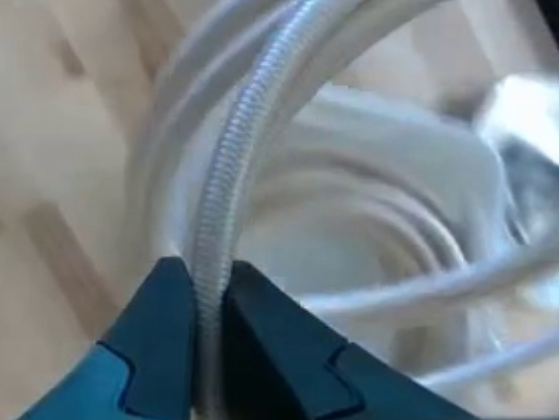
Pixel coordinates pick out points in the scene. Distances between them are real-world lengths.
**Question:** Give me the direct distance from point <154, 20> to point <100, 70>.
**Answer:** About 39 millimetres.

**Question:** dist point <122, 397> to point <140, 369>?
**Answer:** About 6 millimetres.

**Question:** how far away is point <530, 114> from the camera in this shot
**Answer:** About 378 millimetres.

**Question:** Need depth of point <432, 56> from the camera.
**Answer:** About 394 millimetres.

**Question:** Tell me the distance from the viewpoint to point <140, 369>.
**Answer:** About 68 millimetres.

